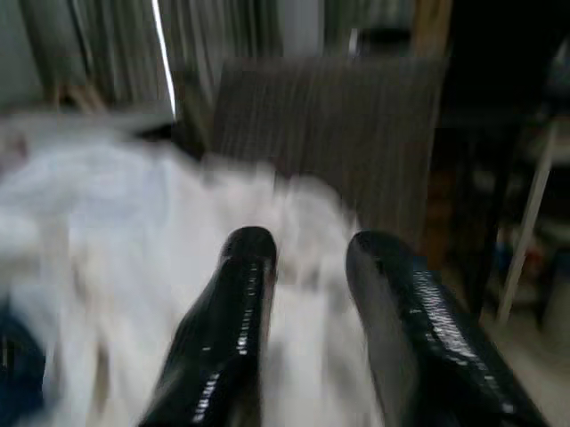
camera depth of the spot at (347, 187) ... 52.5 cm
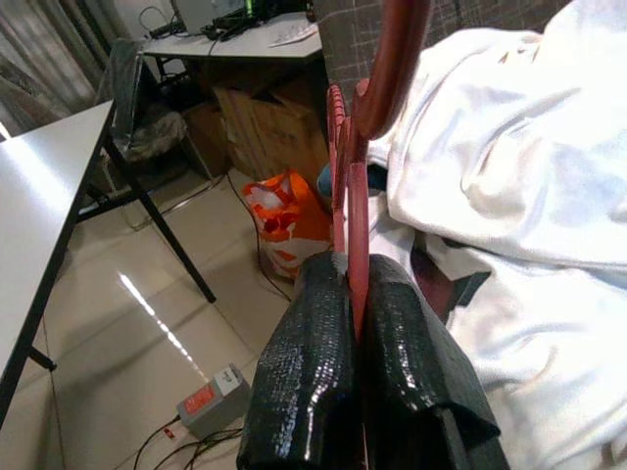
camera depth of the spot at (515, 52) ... 28.6 cm
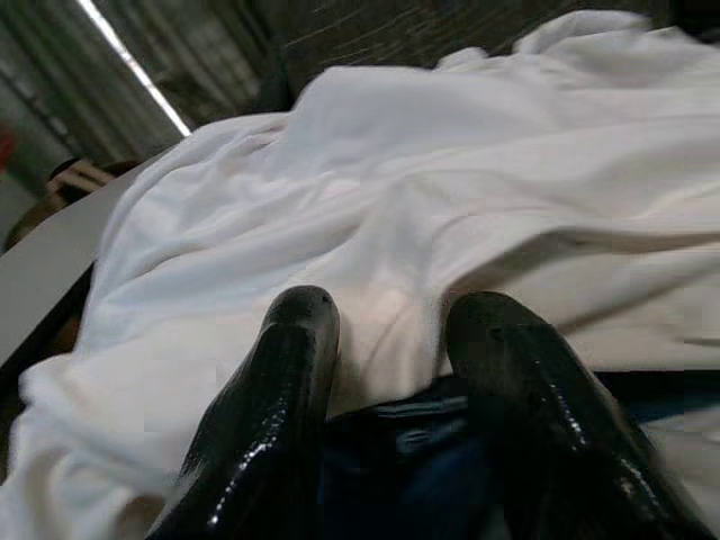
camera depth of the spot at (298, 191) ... 23.4 cm
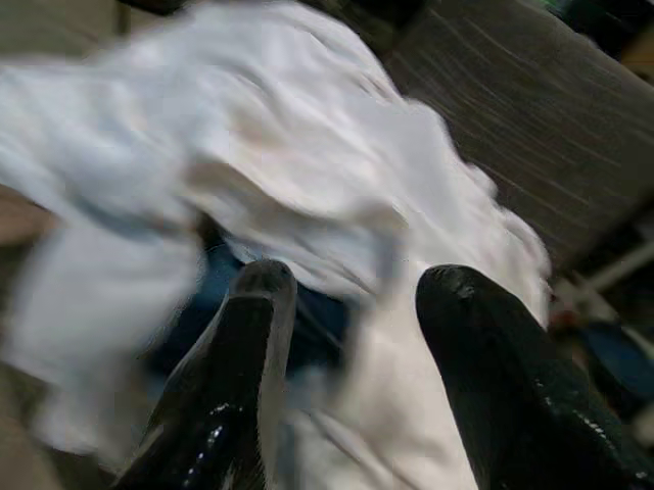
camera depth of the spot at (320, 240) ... 19.5 cm
